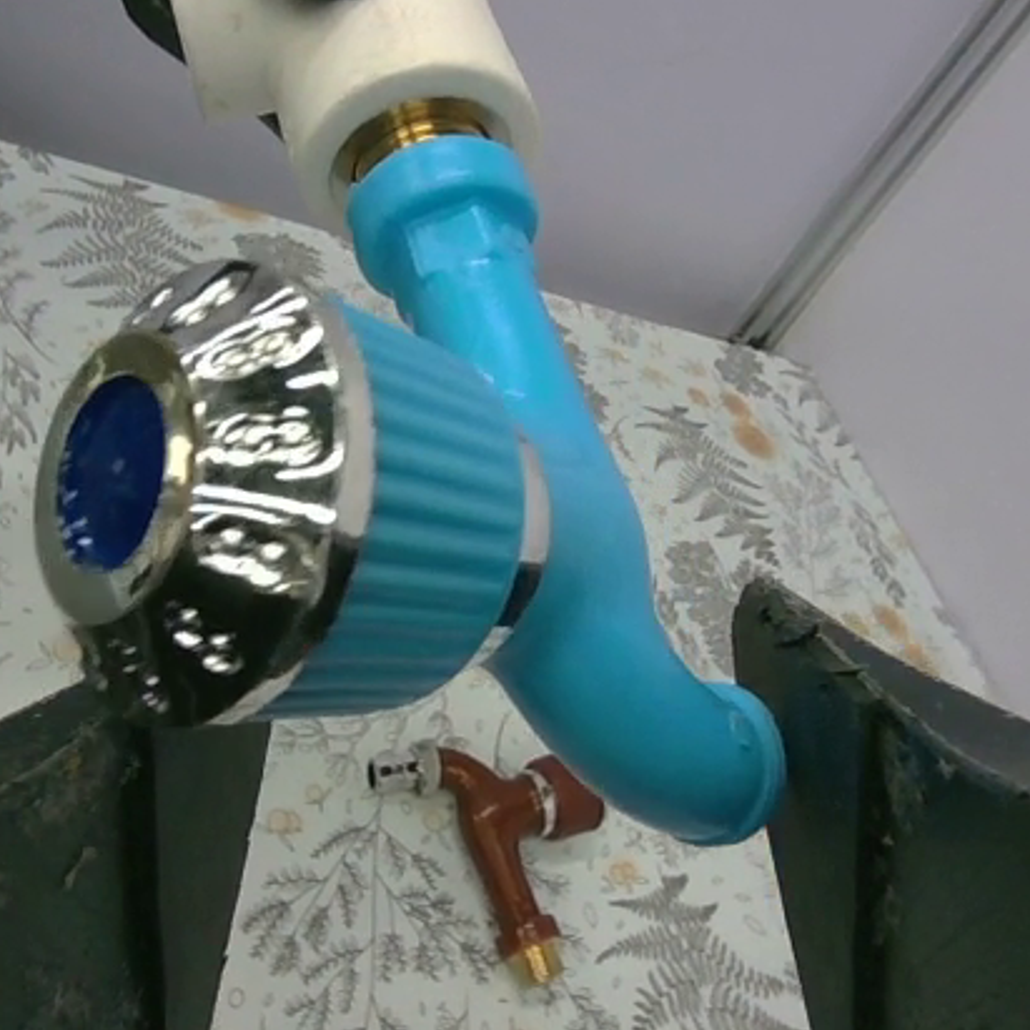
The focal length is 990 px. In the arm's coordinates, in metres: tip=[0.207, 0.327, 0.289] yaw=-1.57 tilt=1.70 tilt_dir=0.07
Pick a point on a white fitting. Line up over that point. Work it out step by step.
White fitting: pixel (327, 63)
Where the gripper would land: below the picture
Error right in the picture ≈ -0.052 m
Error up in the picture ≈ 0.041 m
Picture right, in the arm's axes = (cos(yaw), sin(yaw)) = (cos(-1.57), sin(-1.57)) = (0.001, -1.000)
Picture up, in the arm's axes = (-sin(yaw), cos(yaw)) = (1.000, 0.001)
Move = error right · picture right + error up · picture up = -0.052 · (0.001, -1.000) + 0.041 · (1.000, 0.001) = (0.041, 0.052) m
Target = tip + move = (0.207, 0.327) + (0.041, 0.052) = (0.248, 0.379) m
Length of the move = √(0.041² + 0.052²) = 0.066 m
Already lined up (within 0.02 m)? 0.066 ≥ 0.02, so no
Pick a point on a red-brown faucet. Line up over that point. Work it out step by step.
Red-brown faucet: pixel (542, 803)
Where the gripper would land: below the picture
Error right in the picture ≈ 0.143 m
Error up in the picture ≈ 0.128 m
Picture right, in the arm's axes = (cos(yaw), sin(yaw)) = (cos(-1.57), sin(-1.57)) = (0.001, -1.000)
Picture up, in the arm's axes = (-sin(yaw), cos(yaw)) = (1.000, 0.001)
Move = error right · picture right + error up · picture up = 0.143 · (0.001, -1.000) + 0.128 · (1.000, 0.001) = (0.128, -0.143) m
Target = tip + move = (0.207, 0.327) + (0.128, -0.143) = (0.335, 0.184) m
Length of the move = √(0.128² + (-0.143)²) = 0.192 m
Already lined up (within 0.02 m)? 0.192 ≥ 0.02, so no
